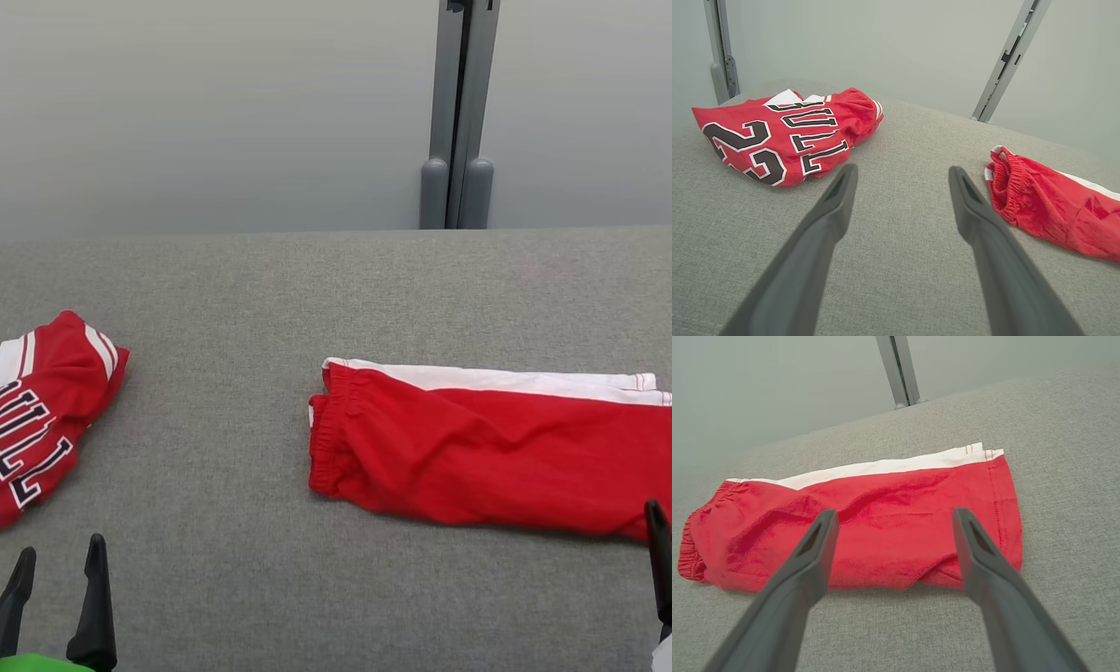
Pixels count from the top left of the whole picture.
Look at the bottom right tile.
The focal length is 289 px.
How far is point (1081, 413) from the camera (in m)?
0.316
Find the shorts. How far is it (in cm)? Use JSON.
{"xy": [885, 489], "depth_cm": 27.1}
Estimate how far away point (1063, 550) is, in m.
0.206
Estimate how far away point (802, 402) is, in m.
0.875
